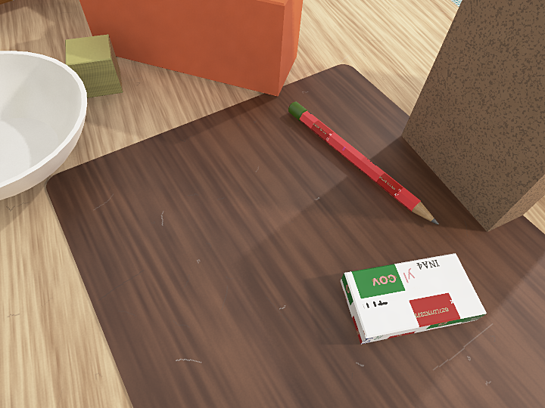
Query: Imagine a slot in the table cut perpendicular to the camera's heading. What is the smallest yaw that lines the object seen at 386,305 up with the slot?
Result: 12°
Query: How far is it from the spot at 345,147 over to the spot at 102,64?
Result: 17.5 centimetres
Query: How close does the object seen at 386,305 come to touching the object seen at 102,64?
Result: 20.8 centimetres
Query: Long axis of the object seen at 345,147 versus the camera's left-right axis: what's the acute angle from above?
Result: 49°
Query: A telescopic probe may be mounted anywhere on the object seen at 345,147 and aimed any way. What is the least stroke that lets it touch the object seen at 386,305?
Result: 2.2 centimetres
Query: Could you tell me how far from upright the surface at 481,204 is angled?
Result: 0°
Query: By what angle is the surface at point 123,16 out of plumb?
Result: 0°
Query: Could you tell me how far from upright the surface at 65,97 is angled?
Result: 36°
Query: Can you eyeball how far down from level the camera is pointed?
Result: 56°
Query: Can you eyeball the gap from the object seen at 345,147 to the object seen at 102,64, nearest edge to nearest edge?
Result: 12.3 centimetres
